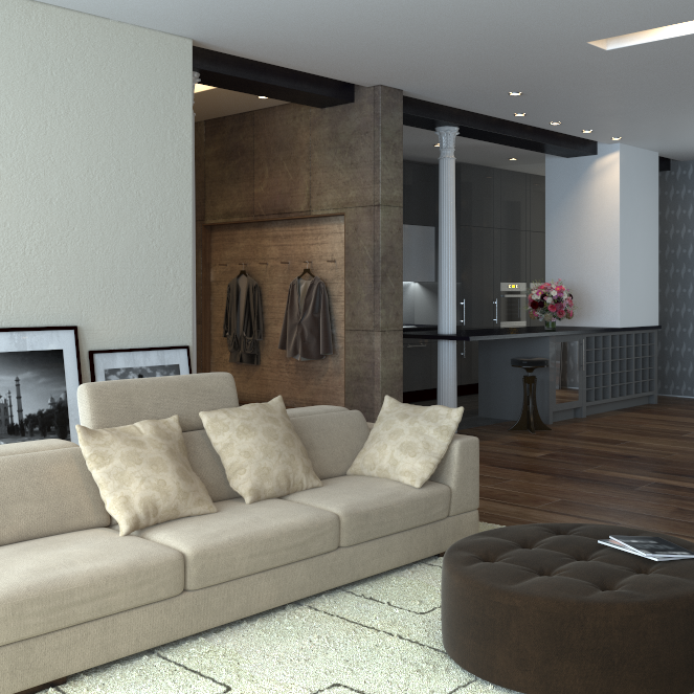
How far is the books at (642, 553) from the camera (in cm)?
348.9
